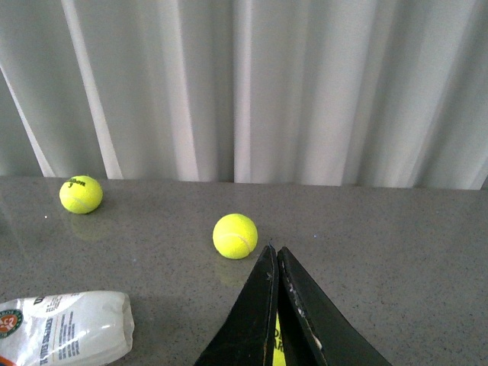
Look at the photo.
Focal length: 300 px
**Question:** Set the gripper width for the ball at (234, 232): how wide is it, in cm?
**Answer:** 6.5 cm.

